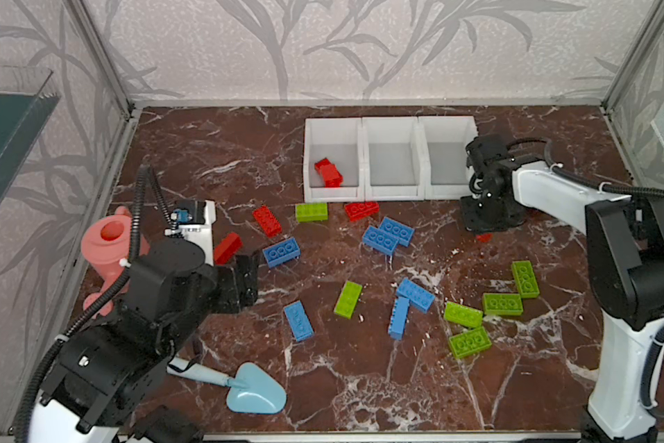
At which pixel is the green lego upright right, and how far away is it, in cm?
(528, 287), 91.6 cm
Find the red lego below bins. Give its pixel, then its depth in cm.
(358, 211), 102.1 cm
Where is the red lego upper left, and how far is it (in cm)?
(271, 226), 99.8 cm
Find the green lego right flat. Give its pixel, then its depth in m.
(494, 302), 0.896 m
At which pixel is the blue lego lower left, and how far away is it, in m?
(296, 316), 0.898 m
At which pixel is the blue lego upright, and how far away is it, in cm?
(399, 319), 87.1 cm
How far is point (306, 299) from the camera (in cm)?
91.9
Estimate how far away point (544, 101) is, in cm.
128.2
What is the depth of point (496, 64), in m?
1.198
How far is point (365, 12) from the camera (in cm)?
108.9
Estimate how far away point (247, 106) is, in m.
1.229
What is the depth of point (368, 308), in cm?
90.9
